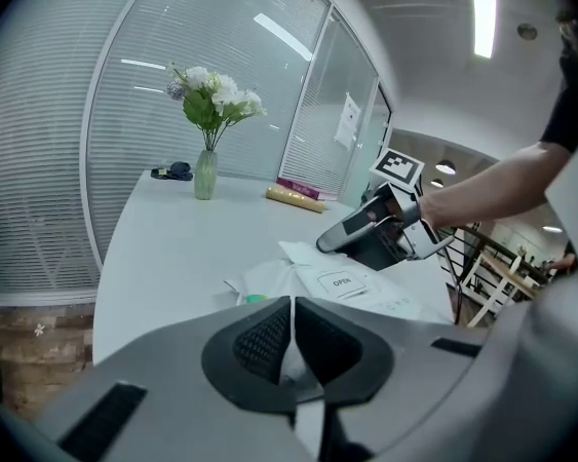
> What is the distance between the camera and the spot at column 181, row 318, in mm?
107 millimeters
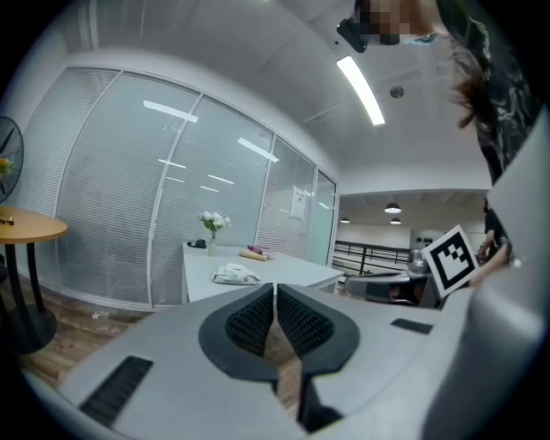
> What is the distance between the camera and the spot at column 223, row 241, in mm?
1356 millimeters
